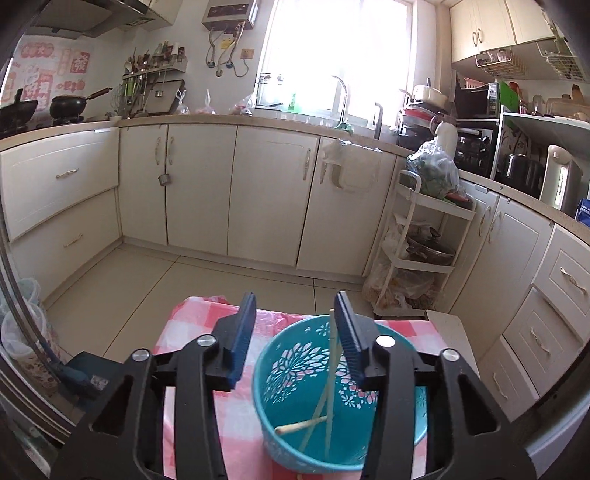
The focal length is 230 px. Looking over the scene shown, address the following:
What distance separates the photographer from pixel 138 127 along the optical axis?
0.866 meters

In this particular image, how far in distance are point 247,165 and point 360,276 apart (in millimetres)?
817

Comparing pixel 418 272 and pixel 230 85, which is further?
pixel 230 85

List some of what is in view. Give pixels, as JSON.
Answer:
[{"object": "blue basket", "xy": [280, 403]}]

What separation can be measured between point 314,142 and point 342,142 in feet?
0.475

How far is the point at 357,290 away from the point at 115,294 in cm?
124.7

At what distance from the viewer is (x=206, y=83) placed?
1.220 m

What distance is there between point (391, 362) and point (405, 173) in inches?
37.28

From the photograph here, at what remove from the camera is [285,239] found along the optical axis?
1118mm

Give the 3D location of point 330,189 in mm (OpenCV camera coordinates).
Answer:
(168, -226, 1002)

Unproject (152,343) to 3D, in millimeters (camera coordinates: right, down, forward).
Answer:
(-527, 389, 666)

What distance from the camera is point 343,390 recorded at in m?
0.204

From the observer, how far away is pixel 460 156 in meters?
1.040

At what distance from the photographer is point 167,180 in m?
0.986

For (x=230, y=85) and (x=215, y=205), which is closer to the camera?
(x=215, y=205)

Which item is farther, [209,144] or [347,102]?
[347,102]

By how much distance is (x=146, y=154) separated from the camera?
93.1 centimetres

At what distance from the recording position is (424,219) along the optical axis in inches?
39.61
